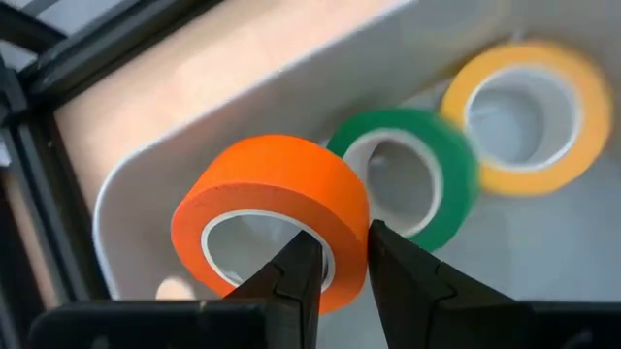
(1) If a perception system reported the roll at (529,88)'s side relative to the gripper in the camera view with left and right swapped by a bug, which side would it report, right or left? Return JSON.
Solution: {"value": "left"}
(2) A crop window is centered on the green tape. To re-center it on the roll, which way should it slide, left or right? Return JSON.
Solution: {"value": "right"}
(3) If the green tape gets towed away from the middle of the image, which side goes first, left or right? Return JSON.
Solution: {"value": "right"}
